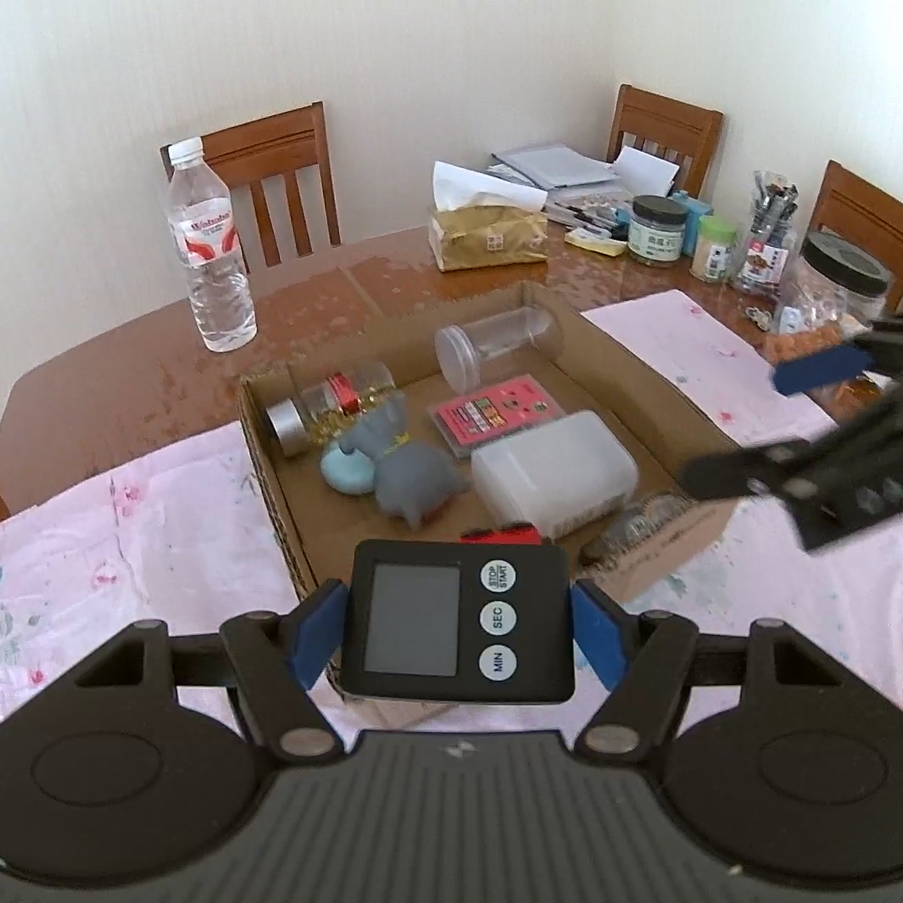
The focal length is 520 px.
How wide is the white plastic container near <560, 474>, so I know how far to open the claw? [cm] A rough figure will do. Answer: 9 cm
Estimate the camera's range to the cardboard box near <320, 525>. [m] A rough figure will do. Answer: 0.32 m
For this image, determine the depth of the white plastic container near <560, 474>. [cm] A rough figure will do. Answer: 29 cm
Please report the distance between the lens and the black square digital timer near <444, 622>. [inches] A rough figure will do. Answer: 6 in
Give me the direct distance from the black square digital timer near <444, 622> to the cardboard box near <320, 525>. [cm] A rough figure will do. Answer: 20 cm
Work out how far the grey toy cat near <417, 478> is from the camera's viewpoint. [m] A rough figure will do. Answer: 0.29 m
